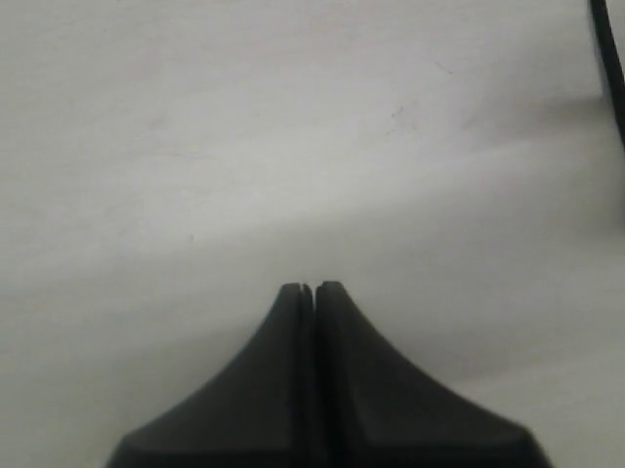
The range from the camera to the surface at (15, 370) is 27.1 cm.
In this image, the depth of the surface at (272, 354) is roughly 8.2 cm.
In this image, the depth of the surface at (454, 363) is roughly 26.9 cm.
